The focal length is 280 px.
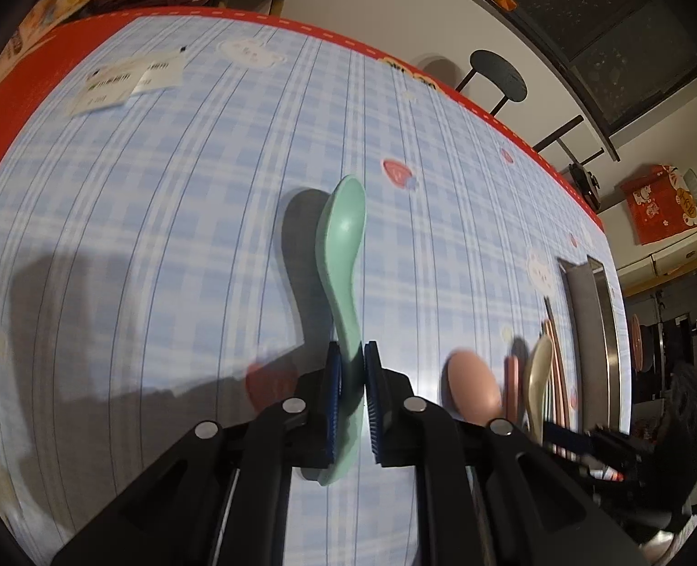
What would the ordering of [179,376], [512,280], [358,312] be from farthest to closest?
1. [512,280]
2. [358,312]
3. [179,376]

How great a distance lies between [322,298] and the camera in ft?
0.462

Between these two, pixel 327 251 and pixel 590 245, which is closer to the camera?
pixel 327 251

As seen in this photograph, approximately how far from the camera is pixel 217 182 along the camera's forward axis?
134mm

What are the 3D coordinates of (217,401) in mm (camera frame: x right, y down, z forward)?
(-57, 52, 105)

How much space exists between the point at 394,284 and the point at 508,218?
6.93 inches

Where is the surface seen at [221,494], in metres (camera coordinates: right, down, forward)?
(-0.032, 0.052, 0.049)

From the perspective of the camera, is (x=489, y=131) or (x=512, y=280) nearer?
(x=512, y=280)

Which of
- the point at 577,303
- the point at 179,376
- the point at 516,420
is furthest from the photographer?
the point at 577,303

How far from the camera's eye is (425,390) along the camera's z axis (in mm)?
150

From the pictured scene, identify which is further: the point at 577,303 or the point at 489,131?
the point at 489,131

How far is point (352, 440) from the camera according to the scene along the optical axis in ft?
0.361

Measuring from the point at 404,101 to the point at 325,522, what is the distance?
1.123ft

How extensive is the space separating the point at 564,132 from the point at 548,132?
4.01 inches

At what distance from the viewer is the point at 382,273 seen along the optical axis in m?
0.161

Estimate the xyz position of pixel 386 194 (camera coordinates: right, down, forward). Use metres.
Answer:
(0.026, -0.060, 0.182)

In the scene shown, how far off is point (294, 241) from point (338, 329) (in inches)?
2.13

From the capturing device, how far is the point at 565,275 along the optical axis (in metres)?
0.287

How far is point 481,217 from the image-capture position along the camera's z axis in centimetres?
22.6

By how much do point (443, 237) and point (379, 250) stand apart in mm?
60

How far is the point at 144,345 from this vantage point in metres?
0.098

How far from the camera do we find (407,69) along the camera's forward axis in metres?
0.279

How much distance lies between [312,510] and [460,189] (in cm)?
25.8
